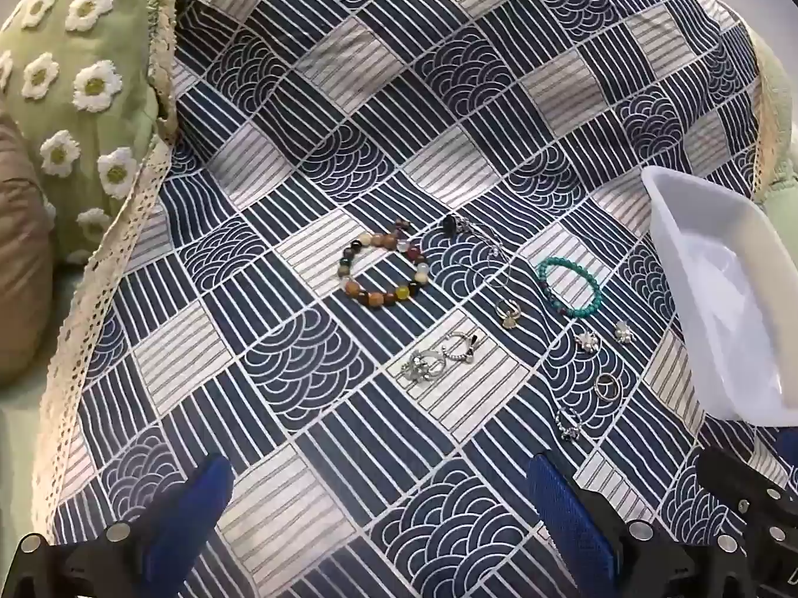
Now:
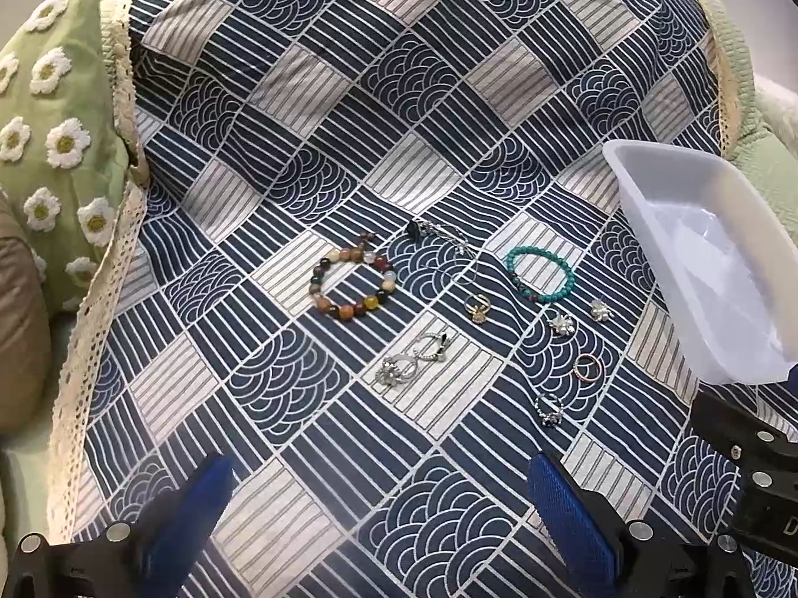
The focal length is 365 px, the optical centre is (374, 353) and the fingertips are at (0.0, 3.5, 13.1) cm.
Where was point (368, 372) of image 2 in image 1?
[394, 365]
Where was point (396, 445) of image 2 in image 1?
[417, 443]
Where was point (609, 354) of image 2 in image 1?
[627, 377]
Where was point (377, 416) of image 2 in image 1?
[400, 412]
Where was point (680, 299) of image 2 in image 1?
[700, 331]
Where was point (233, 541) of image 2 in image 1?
[236, 527]
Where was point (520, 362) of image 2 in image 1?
[545, 373]
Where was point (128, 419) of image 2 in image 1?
[129, 385]
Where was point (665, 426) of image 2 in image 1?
[670, 453]
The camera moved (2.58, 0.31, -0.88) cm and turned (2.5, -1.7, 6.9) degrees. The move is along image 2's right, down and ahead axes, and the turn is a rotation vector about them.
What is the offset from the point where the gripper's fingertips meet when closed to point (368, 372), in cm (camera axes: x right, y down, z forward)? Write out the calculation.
Match in image 1: (394, 365)
Lens distortion: small
Corrected for the turn = (394, 365) rotated by (-2.5, 1.7, -6.9) degrees = (407, 378)
Disparity in x = 407 − 368 = 39 px
Pixels from centre = 407 − 374 = 33 px
Depth = (focal length × move right − pixels from centre × move ahead) ÷ disparity = (365 × 2.58 − 33 × (-0.88)) ÷ 39 = (941.7 − (-29.04)) ÷ 39 = 970.74 ÷ 39 = 24.9 cm
Right of the camera = (x − centre x) × depth ÷ focal length = (368 − 374) × 24.9 ÷ 365 = -0.4 cm
Down from the camera = (y − centre y) × depth ÷ focal length = (372 − 353) × 24.9 ÷ 365 = 1.3 cm
Offset = (right, down, depth) − fingertips = (-0.4, 1.3, 24.9) − (0.0, 3.5, 13.1) = (-0.4, -2.2, 11.8) cm
Is that point where the fingertips would close? no
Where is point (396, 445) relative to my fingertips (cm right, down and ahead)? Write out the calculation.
Match in image 1: (417, 443)
Lens distortion: small
Corrected for the turn = (417, 443) rotated by (-2.5, 1.7, -6.9) degrees = (440, 454)
Disparity in x = 440 − 396 = 44 px
Pixels from centre = 440 − 374 = 66 px
Depth = (focal length × move right − pixels from centre × move ahead) ÷ disparity = (365 × 2.58 − 66 × (-0.88)) ÷ 44 = (941.7 − (-58.08)) ÷ 44 = 999.78 ÷ 44 = 22.7 cm
Right of the camera = (x − centre x) × depth ÷ focal length = (396 − 374) × 22.7 ÷ 365 = 1.4 cm
Down from the camera = (y − centre y) × depth ÷ focal length = (445 − 353) × 22.7 ÷ 365 = 5.7 cm
Offset = (right, down, depth) − fingertips = (1.4, 5.7, 22.7) − (0.0, 3.5, 13.1) = (1.4, 2.2, 9.6) cm
Is that point where the fingertips would close? no
